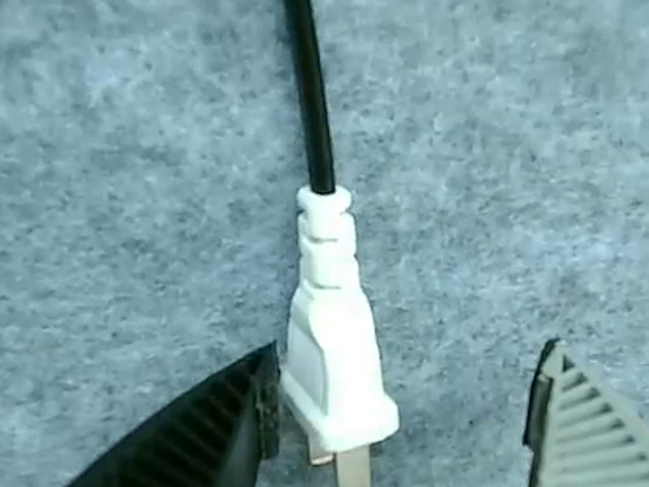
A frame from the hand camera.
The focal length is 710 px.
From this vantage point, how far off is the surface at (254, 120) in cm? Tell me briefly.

The scene depth at the surface at (254, 120) is 10.5 centimeters.

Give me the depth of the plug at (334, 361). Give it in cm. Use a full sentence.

Measured from the camera, the plug at (334, 361) is 11.4 centimeters away.

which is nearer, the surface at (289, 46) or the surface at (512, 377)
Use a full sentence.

Out of the surface at (289, 46) and the surface at (512, 377), closest to the camera is the surface at (289, 46).

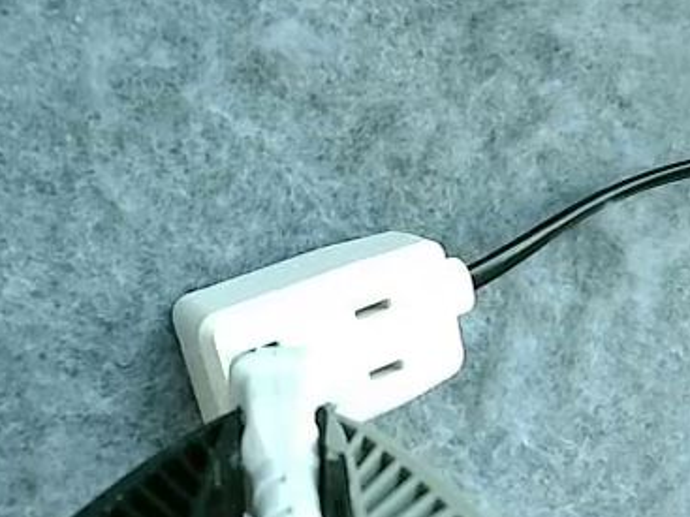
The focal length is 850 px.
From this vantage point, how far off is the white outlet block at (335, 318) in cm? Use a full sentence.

The scene depth at the white outlet block at (335, 318) is 15.0 centimeters.

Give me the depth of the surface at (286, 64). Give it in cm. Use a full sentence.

Measured from the camera, the surface at (286, 64) is 15.7 centimeters away.

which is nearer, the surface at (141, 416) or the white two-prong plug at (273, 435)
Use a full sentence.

Out of the surface at (141, 416) and the white two-prong plug at (273, 435), closest to the camera is the white two-prong plug at (273, 435).

